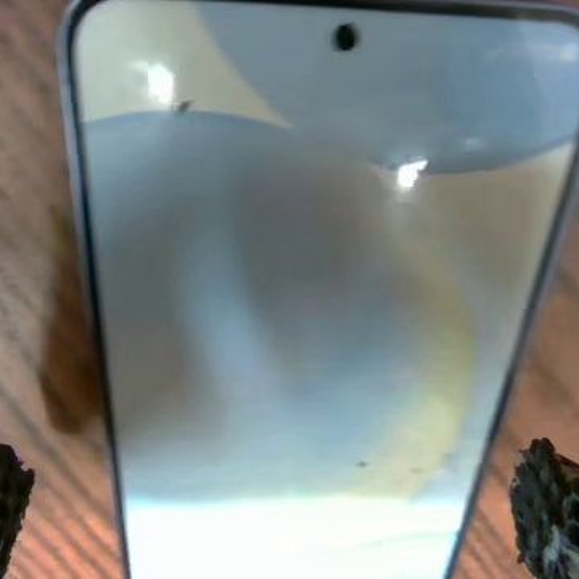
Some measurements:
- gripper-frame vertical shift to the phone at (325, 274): up: 3.8 cm
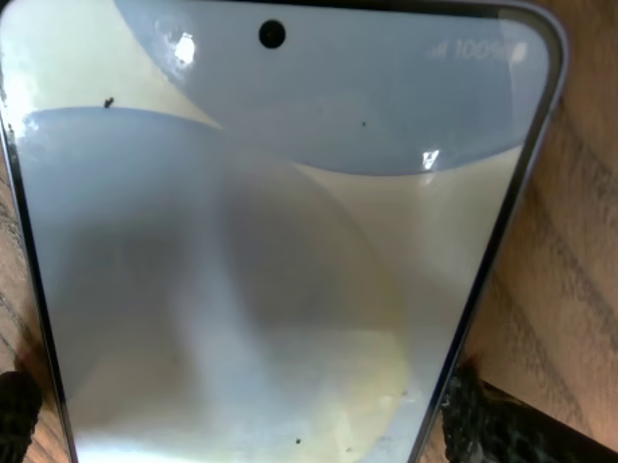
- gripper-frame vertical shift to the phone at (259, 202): up: 4.7 cm
